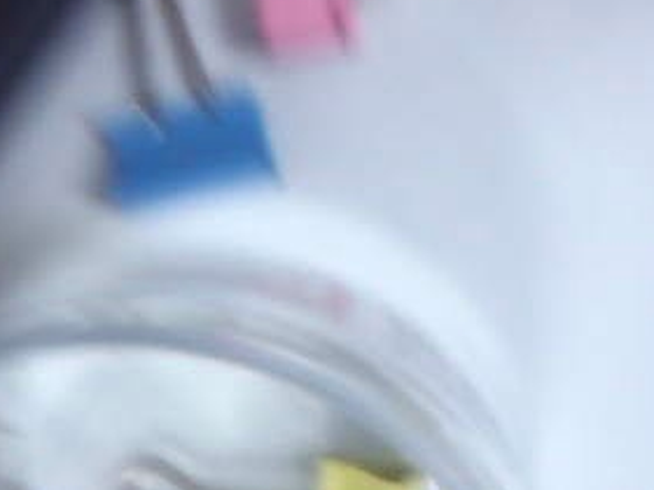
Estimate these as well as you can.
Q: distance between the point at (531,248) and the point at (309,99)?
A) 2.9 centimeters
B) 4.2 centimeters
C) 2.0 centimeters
B
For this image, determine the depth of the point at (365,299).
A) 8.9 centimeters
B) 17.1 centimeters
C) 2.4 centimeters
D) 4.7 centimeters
B
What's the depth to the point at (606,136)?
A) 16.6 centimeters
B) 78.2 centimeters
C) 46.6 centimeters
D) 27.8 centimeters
A
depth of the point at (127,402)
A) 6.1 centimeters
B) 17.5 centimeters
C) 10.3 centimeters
B
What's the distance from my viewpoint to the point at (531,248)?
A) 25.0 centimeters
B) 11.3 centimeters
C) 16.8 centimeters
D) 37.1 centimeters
C
